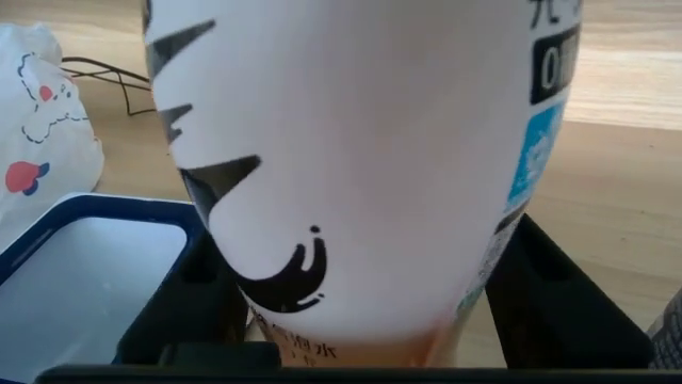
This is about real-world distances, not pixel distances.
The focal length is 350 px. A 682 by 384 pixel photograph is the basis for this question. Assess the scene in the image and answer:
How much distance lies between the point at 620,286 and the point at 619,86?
260mm

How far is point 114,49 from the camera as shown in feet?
1.695

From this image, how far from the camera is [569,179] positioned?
28.8cm

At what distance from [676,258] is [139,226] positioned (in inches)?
11.98

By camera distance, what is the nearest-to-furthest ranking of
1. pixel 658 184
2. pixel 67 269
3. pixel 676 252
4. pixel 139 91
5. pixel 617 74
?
pixel 67 269 → pixel 676 252 → pixel 658 184 → pixel 617 74 → pixel 139 91

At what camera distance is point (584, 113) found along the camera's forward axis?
0.379m

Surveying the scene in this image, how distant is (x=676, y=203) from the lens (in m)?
0.258

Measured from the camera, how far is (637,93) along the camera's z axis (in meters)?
0.353

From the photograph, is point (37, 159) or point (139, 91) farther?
point (139, 91)

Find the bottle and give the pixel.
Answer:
[362, 160]

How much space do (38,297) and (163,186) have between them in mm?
182

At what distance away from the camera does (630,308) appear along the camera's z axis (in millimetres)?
187

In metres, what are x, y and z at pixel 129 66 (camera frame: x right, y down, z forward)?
(-0.318, -0.189, 0.522)

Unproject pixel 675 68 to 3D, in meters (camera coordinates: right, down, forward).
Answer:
(0.325, -0.119, 0.333)

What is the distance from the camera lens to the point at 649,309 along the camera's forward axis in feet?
0.611

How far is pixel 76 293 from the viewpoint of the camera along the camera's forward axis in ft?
0.446

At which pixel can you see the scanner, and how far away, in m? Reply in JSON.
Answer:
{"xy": [85, 267], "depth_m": 0.143}

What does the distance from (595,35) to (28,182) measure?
504 mm

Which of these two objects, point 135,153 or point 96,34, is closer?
point 135,153
